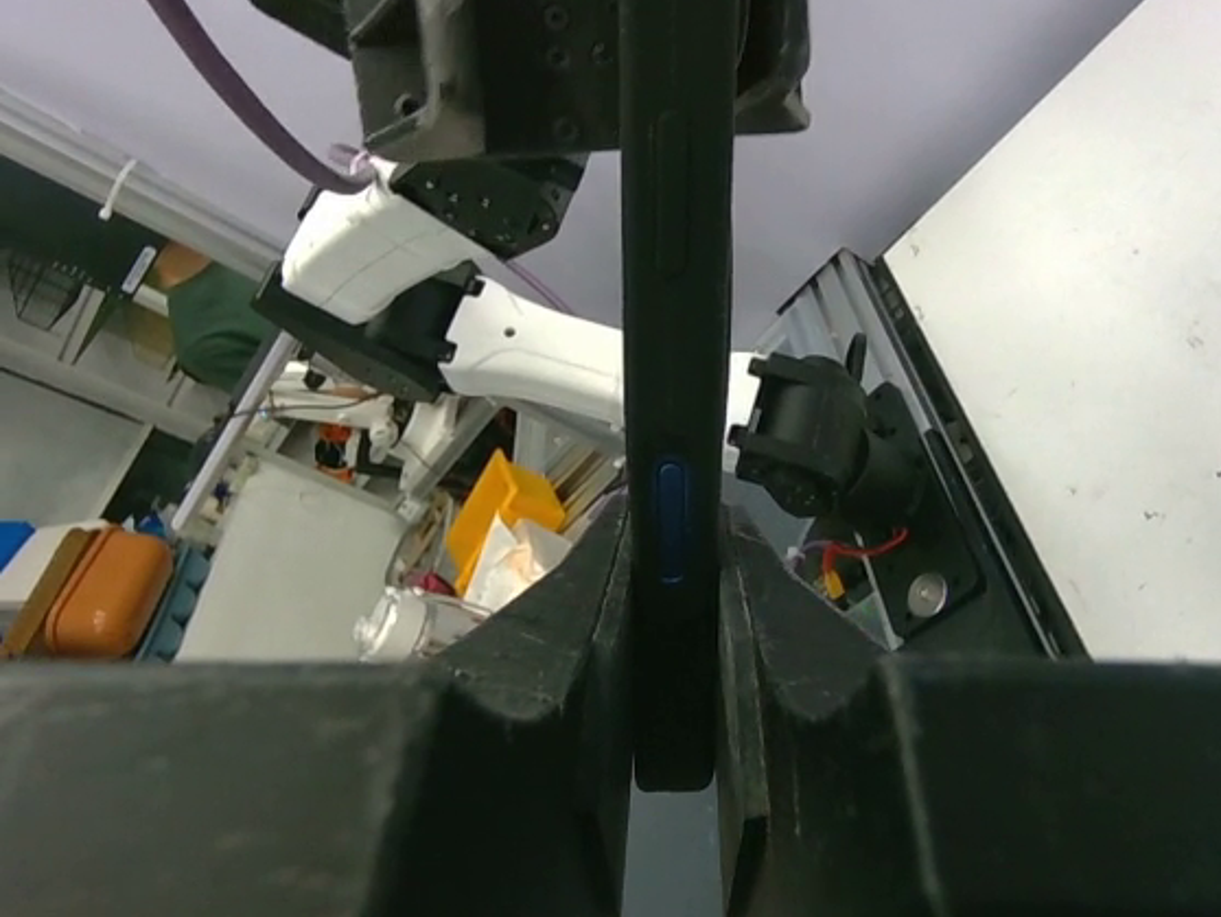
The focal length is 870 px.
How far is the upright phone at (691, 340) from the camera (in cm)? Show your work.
True size ≈ 1.2 cm
Opposite edges: (624, 340), (729, 340)
Size in pixels = 729 − 624 = 105 px
Distance = focal length × true size ÷ size in pixels = 870 × 1.2 ÷ 105 = 9.9 cm
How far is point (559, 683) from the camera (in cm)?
7.2
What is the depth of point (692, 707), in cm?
11.4
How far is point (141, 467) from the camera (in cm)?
278.6
